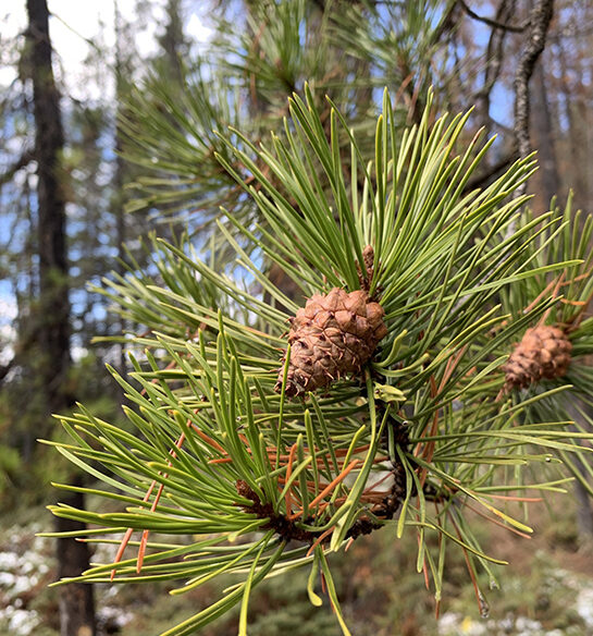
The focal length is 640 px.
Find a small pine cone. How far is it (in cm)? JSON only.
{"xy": [331, 339], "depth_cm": 20.1}
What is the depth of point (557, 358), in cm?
22.6
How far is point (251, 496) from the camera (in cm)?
19.6
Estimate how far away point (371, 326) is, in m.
0.203
